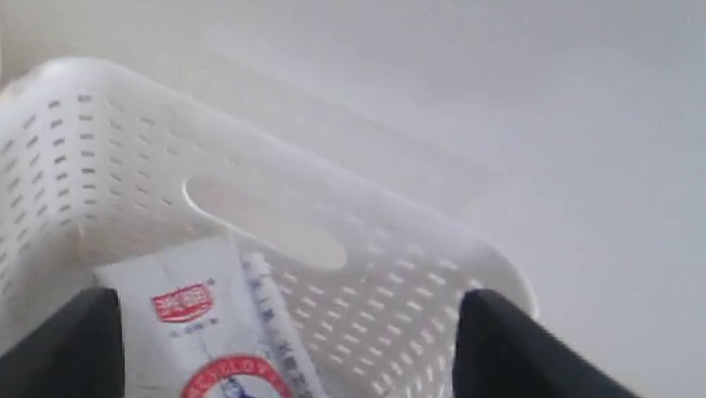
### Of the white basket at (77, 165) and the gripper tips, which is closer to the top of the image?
The white basket at (77, 165)

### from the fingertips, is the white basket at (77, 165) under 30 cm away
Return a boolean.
True

